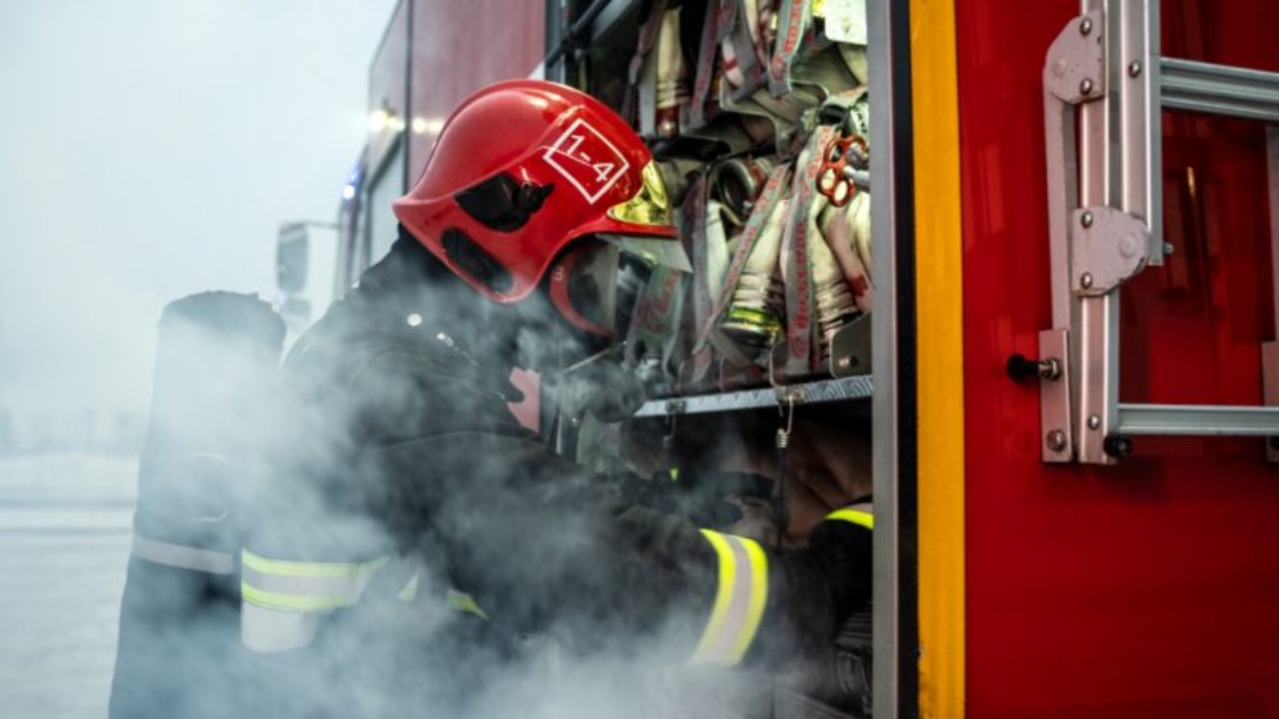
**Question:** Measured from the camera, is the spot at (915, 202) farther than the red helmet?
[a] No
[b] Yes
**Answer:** [a] No

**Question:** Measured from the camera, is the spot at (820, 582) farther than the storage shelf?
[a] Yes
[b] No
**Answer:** [b] No

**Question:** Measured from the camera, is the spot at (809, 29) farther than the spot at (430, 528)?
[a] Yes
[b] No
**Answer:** [a] Yes

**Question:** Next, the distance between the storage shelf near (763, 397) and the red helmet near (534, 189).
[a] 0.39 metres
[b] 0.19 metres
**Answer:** [a] 0.39 metres

